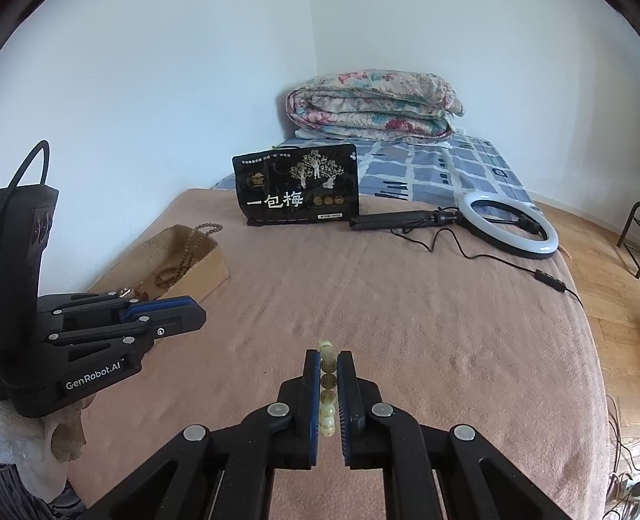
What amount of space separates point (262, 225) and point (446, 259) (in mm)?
357

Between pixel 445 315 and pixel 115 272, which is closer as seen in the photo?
pixel 445 315

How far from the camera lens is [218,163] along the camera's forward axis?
832 millimetres

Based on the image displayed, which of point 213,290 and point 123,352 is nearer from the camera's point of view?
point 123,352

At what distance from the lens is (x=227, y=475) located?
0.04 metres

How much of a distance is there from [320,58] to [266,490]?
1747 millimetres

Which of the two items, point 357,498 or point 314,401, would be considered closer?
point 314,401

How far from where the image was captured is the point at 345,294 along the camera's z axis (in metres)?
0.37

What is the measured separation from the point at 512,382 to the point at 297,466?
0.991ft

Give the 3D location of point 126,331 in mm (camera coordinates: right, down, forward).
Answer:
(-109, 37, 119)

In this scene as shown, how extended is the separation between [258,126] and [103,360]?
1082 mm

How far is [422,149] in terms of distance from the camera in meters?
0.95

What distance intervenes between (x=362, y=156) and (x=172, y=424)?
89.2cm

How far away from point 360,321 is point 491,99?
150.9cm

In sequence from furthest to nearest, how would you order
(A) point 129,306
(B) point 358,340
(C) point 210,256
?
(C) point 210,256
(B) point 358,340
(A) point 129,306

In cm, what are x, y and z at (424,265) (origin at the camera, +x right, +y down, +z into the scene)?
(16.5, 0.6, 40.6)

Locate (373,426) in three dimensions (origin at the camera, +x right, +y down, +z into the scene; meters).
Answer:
(0.016, 0.050, 0.069)

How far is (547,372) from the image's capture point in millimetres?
227

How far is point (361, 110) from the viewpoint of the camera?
1.00 m

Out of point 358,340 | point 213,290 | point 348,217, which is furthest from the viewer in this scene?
point 348,217

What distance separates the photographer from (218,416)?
0.24 m

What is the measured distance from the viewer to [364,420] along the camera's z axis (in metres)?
0.07

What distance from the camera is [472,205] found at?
0.55 meters
